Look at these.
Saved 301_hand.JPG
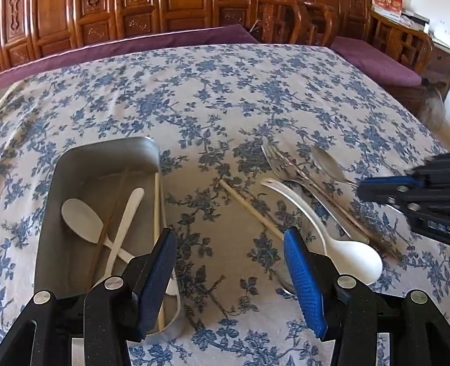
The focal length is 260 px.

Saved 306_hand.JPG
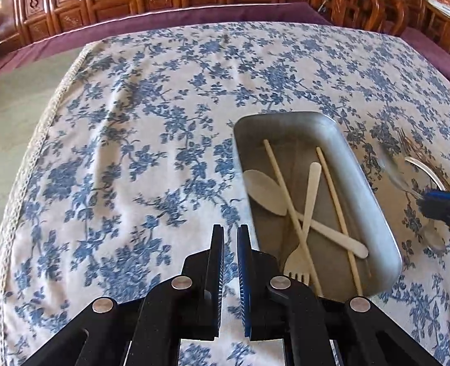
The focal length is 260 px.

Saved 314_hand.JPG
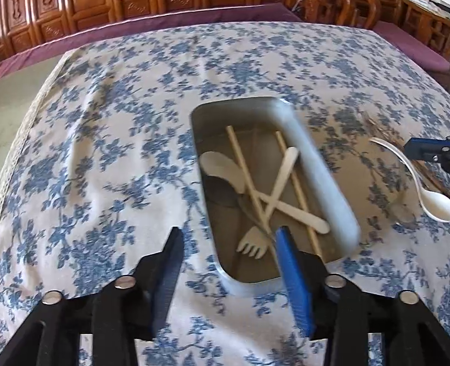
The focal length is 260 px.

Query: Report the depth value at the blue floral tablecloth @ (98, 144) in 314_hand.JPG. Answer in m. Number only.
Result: 0.329
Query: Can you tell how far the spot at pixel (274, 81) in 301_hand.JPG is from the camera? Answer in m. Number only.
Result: 0.496
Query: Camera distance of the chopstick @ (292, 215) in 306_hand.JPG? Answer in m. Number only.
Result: 0.255
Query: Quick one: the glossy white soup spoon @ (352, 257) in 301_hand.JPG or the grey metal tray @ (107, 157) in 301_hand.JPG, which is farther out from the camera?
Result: grey metal tray
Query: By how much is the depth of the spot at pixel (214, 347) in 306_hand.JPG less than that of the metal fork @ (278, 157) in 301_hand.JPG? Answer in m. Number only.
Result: 0.154
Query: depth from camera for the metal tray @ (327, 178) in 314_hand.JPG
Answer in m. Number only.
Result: 0.233
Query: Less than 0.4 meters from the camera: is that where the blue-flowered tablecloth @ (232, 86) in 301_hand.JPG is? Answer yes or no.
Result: No
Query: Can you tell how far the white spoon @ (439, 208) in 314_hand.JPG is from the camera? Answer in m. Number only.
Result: 0.253
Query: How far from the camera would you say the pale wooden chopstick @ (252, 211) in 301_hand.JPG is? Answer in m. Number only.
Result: 0.280
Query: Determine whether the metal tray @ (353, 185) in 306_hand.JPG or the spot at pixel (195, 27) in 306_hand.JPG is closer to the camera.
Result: metal tray @ (353, 185) in 306_hand.JPG
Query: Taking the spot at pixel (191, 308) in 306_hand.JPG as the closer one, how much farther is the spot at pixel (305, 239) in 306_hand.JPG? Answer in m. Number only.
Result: 0.167
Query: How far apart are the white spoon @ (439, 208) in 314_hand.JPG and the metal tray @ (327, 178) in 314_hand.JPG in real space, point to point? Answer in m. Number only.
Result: 0.194
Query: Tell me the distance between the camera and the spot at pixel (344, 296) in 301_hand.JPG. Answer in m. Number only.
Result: 0.073
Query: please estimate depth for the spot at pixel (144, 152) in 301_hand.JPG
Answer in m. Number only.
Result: 0.287
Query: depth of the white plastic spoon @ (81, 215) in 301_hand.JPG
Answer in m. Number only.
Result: 0.243
